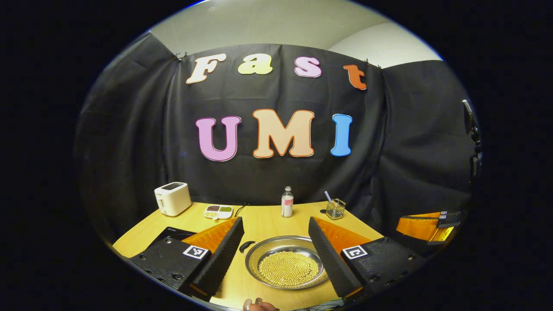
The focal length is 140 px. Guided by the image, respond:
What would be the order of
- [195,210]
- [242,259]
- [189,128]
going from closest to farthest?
1. [242,259]
2. [195,210]
3. [189,128]

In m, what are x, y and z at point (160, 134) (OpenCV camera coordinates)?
(-0.812, -0.189, 0.693)

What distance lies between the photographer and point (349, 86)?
2.354ft

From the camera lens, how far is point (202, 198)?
0.803m

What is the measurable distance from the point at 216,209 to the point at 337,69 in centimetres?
127.4

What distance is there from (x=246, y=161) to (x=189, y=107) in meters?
0.566

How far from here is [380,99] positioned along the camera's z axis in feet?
2.244

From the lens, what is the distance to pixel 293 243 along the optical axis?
1.215ft

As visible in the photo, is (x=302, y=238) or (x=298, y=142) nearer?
(x=302, y=238)

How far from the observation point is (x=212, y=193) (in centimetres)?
80.2

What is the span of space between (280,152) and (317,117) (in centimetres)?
31.9

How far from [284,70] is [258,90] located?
24.2cm

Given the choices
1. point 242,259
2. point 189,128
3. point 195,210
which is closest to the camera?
point 242,259

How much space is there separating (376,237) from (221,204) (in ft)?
2.964

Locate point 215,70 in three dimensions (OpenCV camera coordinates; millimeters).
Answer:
(-417, -688, 691)

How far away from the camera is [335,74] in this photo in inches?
28.08

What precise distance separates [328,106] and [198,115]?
807 mm

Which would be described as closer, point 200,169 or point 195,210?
point 195,210

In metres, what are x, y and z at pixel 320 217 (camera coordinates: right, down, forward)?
(0.224, 0.346, 0.629)

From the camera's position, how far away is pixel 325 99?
29.01 inches

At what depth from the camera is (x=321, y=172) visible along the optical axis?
0.806 m

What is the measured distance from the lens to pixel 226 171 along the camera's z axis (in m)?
0.785
